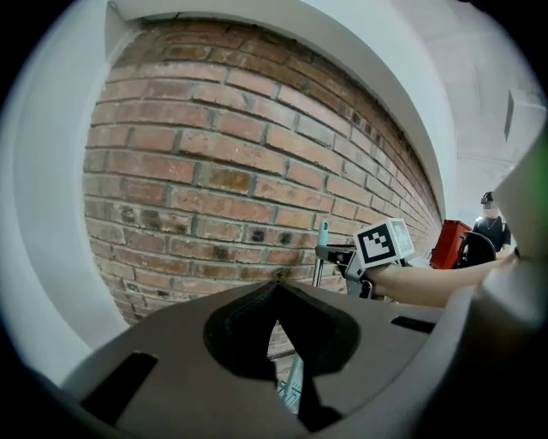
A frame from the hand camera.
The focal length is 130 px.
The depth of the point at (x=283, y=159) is 28.4 cm.
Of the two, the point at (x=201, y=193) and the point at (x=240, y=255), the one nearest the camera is the point at (x=201, y=193).
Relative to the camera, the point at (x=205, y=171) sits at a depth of 23.9 cm.
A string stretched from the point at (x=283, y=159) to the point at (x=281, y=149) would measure 2.2 cm.
